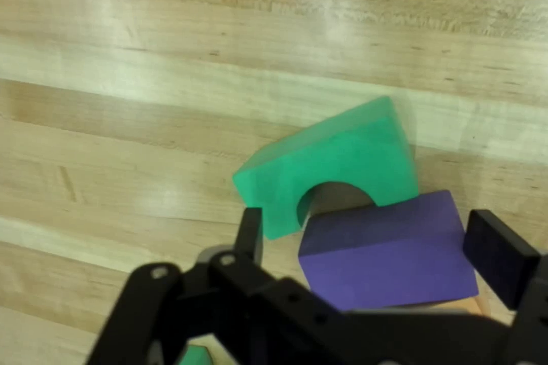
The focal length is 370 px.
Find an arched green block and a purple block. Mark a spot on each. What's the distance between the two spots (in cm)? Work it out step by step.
Arched green block: at (351, 151), depth ≈ 15.1 cm
Purple block: at (383, 259), depth ≈ 16.3 cm
Difference in the image plane ≈ 4.9 cm
Depth difference = 16.3 - 15.1 = 1.2 cm
Total distance = sqrt(difference in the image plane^2 + depth difference^2) = sqrt(4.9^2 + 1.2^2) = 5.0 cm
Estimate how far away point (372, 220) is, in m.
0.18
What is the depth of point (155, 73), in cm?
19.7
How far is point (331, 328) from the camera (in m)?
0.08
